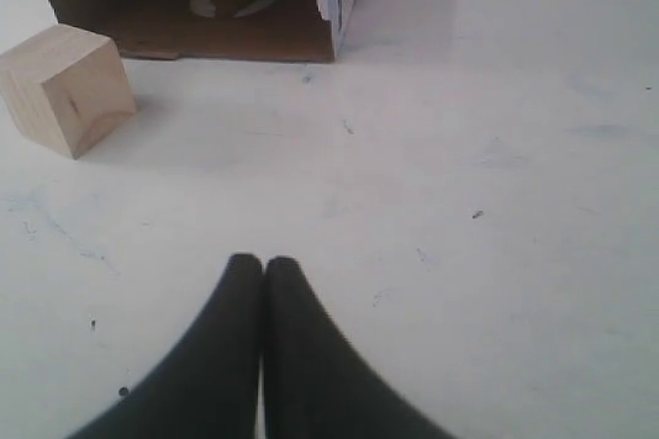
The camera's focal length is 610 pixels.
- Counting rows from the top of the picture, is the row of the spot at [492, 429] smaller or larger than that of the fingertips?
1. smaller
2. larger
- 2
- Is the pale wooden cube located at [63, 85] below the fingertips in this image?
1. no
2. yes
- 1
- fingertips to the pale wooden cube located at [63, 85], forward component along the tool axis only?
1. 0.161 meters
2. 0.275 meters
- 2
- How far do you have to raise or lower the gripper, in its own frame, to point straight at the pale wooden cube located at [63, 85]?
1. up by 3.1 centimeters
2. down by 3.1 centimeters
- 2
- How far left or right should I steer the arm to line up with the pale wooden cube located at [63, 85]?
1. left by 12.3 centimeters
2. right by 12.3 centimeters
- 1
